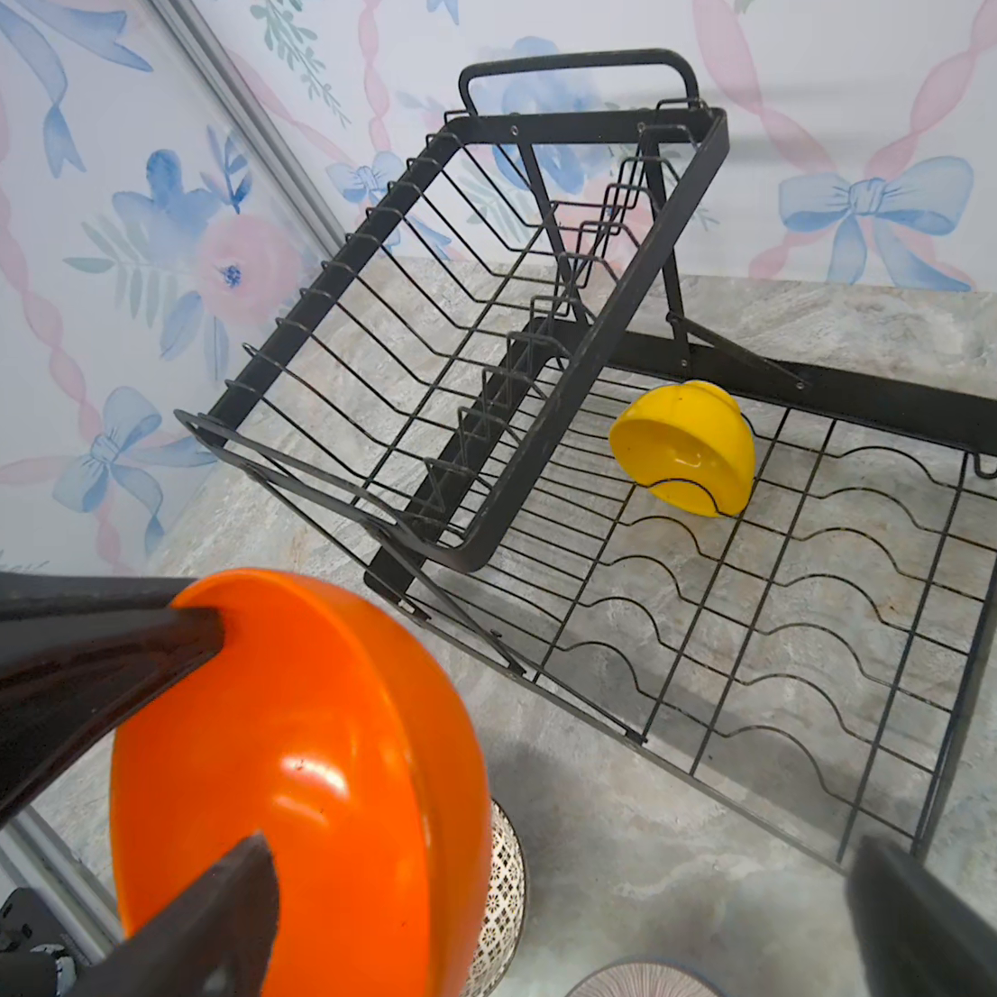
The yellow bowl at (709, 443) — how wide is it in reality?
Approximately 9.8 cm.
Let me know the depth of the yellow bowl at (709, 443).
About 39.4 cm from the camera.
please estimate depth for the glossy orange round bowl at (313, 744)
16.3 cm.
